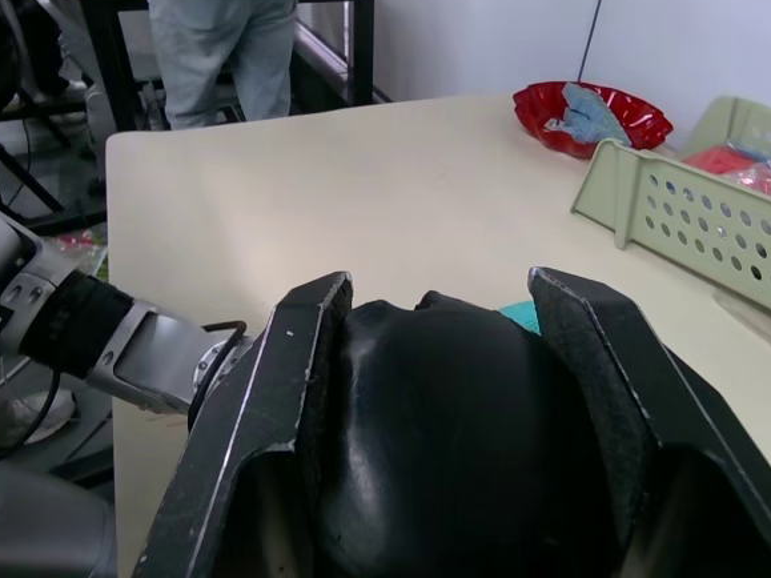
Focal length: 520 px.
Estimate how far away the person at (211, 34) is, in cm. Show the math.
Actual size ~ 31.5 cm
Edge pixels: (153, 34), (293, 34)
Apparent size = 293 - 153 = 140 px
Distance = focal length * actual size / apparent size = 520 * 31.5 / 140 = 117.0 cm
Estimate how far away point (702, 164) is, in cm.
59.5
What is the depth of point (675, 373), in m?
0.064
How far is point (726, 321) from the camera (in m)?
0.483
